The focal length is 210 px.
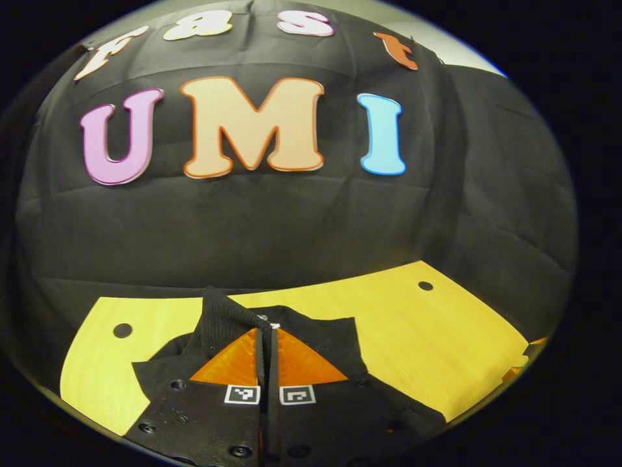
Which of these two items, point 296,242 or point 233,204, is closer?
point 233,204

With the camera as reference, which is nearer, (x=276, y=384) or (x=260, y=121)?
(x=276, y=384)

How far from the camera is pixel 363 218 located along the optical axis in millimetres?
590

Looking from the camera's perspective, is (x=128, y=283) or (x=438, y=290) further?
(x=438, y=290)

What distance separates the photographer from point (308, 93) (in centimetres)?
41.0

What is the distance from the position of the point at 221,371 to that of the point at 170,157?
486 millimetres

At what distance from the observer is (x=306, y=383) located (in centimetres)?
7.1

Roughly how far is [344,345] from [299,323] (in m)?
0.104

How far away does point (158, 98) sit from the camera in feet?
0.947

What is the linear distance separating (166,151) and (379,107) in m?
0.592

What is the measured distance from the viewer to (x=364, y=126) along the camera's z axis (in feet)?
1.616

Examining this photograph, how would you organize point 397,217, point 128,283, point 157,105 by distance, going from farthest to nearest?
point 397,217 → point 128,283 → point 157,105

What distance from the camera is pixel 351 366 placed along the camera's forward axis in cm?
27.7

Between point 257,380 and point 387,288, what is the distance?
0.531 metres

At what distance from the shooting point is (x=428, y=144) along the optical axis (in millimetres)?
579

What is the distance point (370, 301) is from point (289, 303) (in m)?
0.204

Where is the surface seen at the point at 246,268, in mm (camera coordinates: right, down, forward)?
(-170, 106, 521)

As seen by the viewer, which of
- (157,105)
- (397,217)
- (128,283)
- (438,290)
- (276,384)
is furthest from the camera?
(397,217)

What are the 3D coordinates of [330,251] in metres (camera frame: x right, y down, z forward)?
(0.056, 0.058, 0.593)

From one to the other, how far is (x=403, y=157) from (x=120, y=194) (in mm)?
806

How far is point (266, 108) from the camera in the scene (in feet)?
1.290

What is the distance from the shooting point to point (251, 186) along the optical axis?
45.2 centimetres

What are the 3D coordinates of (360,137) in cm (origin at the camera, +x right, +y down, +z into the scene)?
(14.9, -29.6, 50.1)
